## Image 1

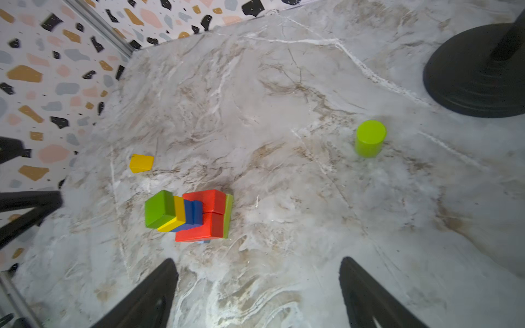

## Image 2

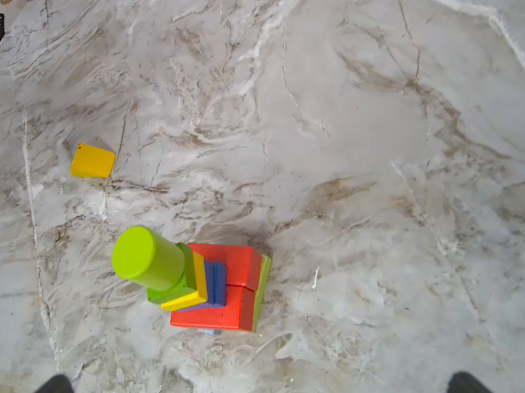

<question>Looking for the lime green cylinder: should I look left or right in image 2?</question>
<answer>left</answer>
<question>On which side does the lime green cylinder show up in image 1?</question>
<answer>right</answer>
